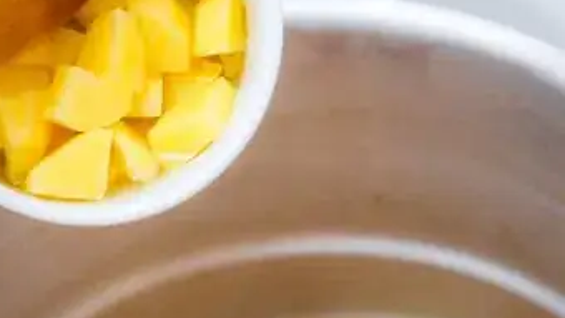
From the viewpoint of this photo, the diced potato located at (24, 132) is 57.1 centimeters away.
